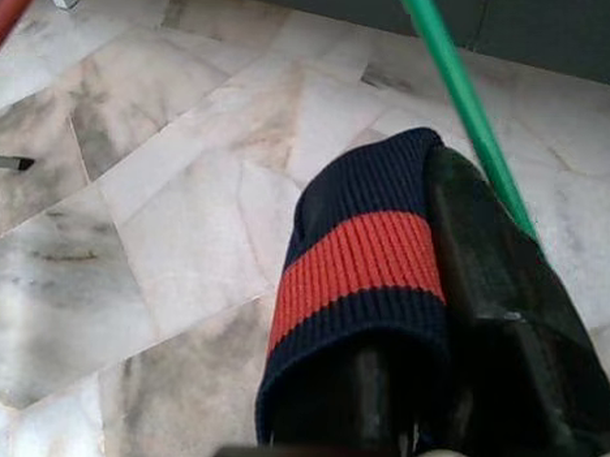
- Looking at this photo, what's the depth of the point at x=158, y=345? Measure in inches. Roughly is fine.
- About 31 in
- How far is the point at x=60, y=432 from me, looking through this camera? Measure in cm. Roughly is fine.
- About 74 cm
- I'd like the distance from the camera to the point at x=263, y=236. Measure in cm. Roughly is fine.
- About 89 cm
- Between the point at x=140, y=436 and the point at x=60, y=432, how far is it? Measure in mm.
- About 111 mm
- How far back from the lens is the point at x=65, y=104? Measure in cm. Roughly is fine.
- About 110 cm
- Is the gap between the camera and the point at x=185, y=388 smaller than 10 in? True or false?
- False
